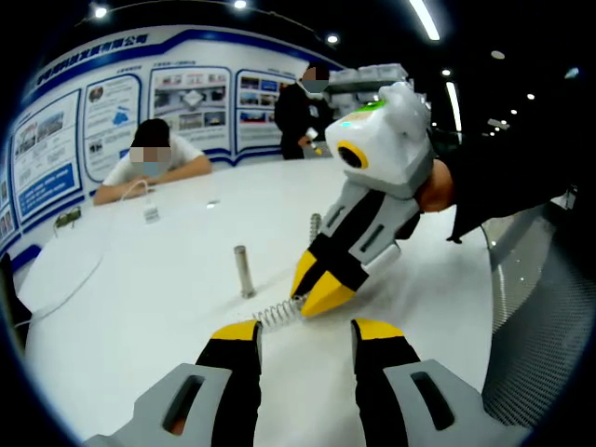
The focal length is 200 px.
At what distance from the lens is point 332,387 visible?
10.8 cm

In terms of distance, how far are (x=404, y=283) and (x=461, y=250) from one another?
0.177m

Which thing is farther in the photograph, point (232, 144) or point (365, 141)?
point (232, 144)

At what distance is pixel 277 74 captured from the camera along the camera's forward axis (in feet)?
6.740

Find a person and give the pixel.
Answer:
[154,160]

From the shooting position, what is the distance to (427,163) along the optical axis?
0.125 meters

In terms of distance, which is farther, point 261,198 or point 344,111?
point 344,111

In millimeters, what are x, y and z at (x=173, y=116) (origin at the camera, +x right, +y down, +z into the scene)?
(-1304, -1135, 1456)

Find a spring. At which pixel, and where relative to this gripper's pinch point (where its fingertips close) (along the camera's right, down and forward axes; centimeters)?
(279,314), offset (-2.5, 2.2, 5.8)

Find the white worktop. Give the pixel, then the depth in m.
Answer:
(158, 317), 0.152 m

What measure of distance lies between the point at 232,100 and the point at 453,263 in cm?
244.5

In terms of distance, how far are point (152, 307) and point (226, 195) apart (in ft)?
1.400

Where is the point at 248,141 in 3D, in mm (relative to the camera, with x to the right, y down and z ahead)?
(-666, -1081, 2211)

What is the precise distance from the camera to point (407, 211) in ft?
0.429

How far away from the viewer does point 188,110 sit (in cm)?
153.9

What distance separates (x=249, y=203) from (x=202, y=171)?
636 millimetres

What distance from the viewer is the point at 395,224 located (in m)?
0.134

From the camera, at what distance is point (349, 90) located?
2465 mm

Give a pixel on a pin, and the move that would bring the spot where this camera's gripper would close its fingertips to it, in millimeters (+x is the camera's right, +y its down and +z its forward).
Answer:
(243, 270), offset (-60, -18, 65)

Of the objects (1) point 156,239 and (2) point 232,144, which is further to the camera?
(2) point 232,144

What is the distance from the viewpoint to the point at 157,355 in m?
0.113
